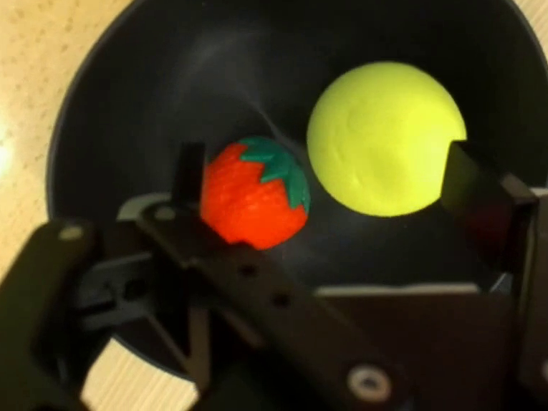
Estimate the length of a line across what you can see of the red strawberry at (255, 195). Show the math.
Physical size ≈ 4.4 cm
Endpoints: (217, 157), (294, 234)
Apparent size = √((294 - 217)² + (234 - 157)²) = 109 px
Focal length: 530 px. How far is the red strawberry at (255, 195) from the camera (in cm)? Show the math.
Distance = focal length · physical size / apparent size = 530 · 4.4 / 109 = 21.4 cm
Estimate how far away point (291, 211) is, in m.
0.206
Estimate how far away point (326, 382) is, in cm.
6.7
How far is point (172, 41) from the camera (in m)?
0.193
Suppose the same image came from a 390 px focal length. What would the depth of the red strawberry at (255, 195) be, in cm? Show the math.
Distance = focal length · physical size / apparent size = 390 · 4.4 / 109 = 15.7 cm
